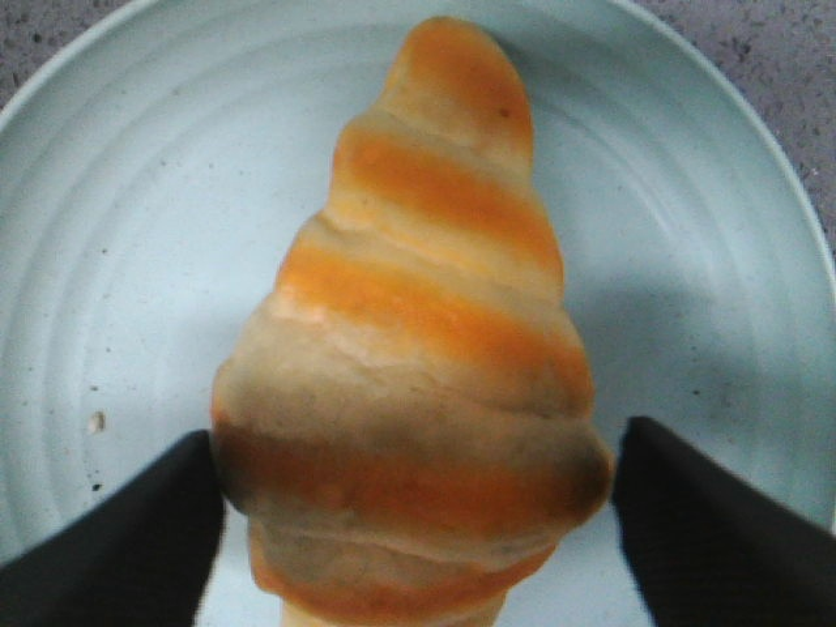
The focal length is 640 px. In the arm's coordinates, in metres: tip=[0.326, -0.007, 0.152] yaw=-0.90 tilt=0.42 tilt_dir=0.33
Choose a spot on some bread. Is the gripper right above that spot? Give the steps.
Bread: pixel (410, 451)
Spot straight below the gripper: (426, 473)
Gap right in the picture ≈ -0.003 m
Gap up in the picture ≈ 0.006 m
Picture right, in the arm's axes = (cos(yaw), sin(yaw)) = (cos(-0.90), sin(-0.90)) = (0.622, -0.783)
Picture up, in the arm's axes = (-sin(yaw), cos(yaw)) = (0.783, 0.622)
Move = gap right · picture right + gap up · picture up = -0.003 · (0.622, -0.783) + 0.006 · (0.783, 0.622) = (0.003, 0.006) m
Goal = tip + move = (0.326, -0.007) + (0.003, 0.006) = (0.329, -0.001) m
Distance to move = √(0.003² + 0.006²) = 0.007 m
Lined up (within 0.02 m)? 0.007 < 0.02, so yes
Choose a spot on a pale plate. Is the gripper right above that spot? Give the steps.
Pale plate: pixel (166, 149)
Spot straight below the gripper: (426, 473)
Gap right in the picture ≈ -0.051 m
Gap up in the picture ≈ 0.069 m
Picture right, in the arm's axes = (cos(yaw), sin(yaw)) = (cos(-0.90), sin(-0.90)) = (0.622, -0.783)
Picture up, in the arm's axes = (-sin(yaw), cos(yaw)) = (0.783, 0.622)
Move = gap right · picture right + gap up · picture up = -0.051 · (0.622, -0.783) + 0.069 · (0.783, 0.622) = (0.022, 0.083) m
Goal = tip + move = (0.326, -0.007) + (0.022, 0.083) = (0.348, 0.076) m
Distance to move = √(0.022² + 0.083²) = 0.086 m
Lined up (within 0.02 m)? 0.086 ≥ 0.02, so no
